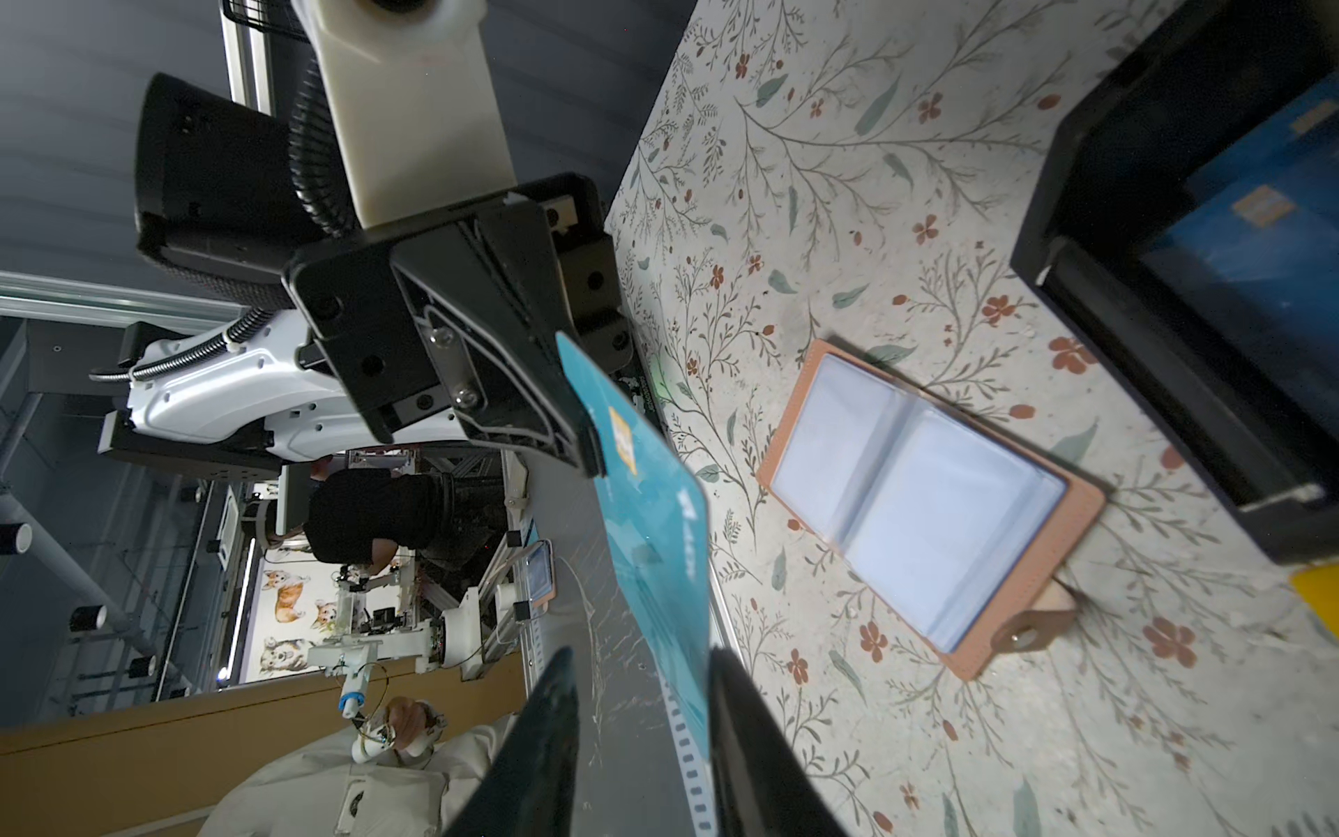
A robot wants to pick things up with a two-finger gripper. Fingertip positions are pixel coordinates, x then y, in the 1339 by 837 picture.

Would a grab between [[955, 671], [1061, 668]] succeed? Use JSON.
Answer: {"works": false, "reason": "slips"}

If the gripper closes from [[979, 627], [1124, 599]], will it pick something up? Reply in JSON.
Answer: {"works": true}

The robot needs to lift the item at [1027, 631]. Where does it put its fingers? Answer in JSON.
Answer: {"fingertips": [[1014, 584], [1089, 671]]}

